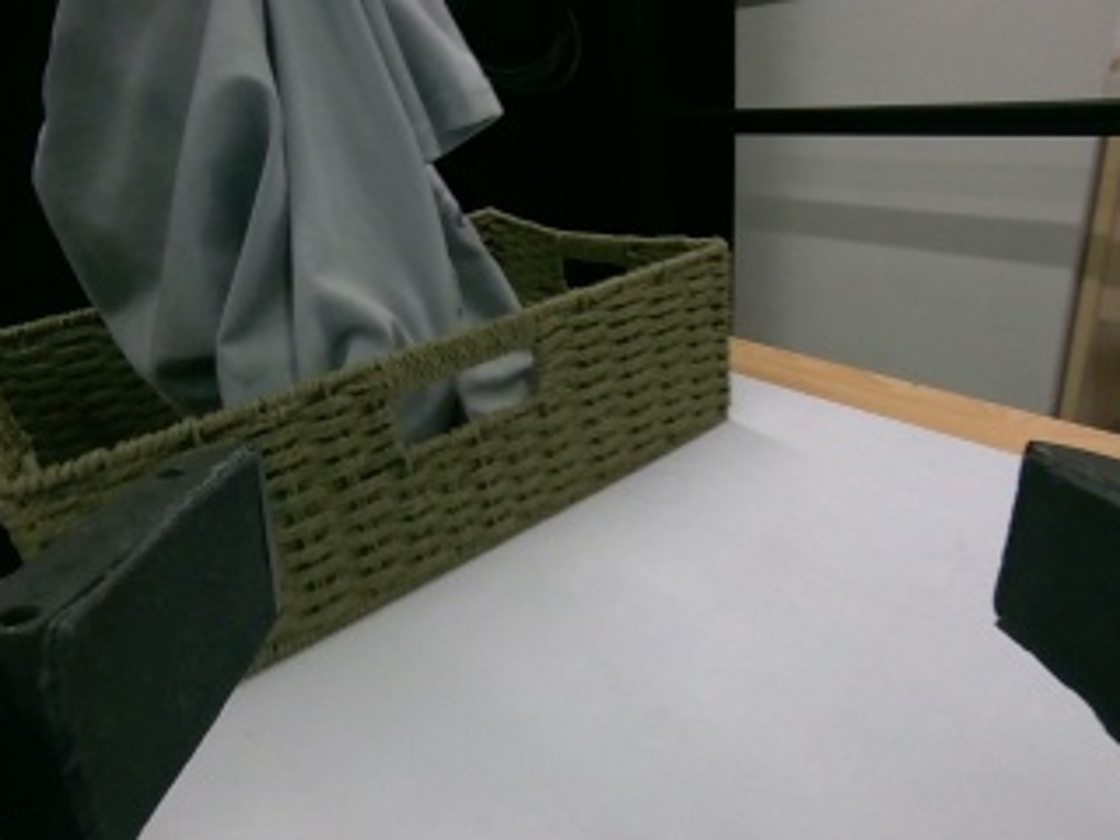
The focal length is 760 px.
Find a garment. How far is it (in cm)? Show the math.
Position in the image: (267, 194)
Opposite edges: (46, 214), (440, 178)
Size in pixels = √((440 − 46)² + (214 − 178)²) = 396 px
Physical size ≈ 17.8 cm
Distance from the camera = focal length × physical size / size in pixels = 760 × 17.8 / 396 = 34.2 cm
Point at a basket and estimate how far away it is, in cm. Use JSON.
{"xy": [579, 390], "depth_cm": 41.2}
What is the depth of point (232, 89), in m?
0.30
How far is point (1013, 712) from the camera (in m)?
0.27
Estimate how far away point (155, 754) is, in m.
0.07
